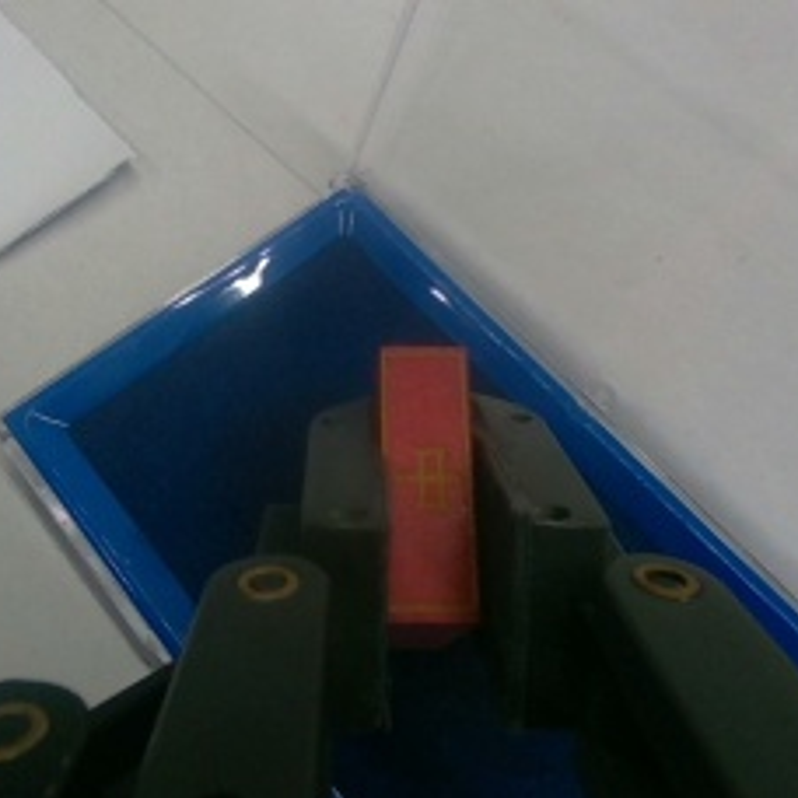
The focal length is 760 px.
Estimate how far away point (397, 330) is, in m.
0.14
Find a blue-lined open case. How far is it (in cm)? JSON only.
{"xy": [187, 421], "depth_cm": 13.7}
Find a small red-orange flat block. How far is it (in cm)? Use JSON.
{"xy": [428, 502], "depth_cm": 9.0}
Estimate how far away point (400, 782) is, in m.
0.12
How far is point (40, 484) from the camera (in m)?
0.13
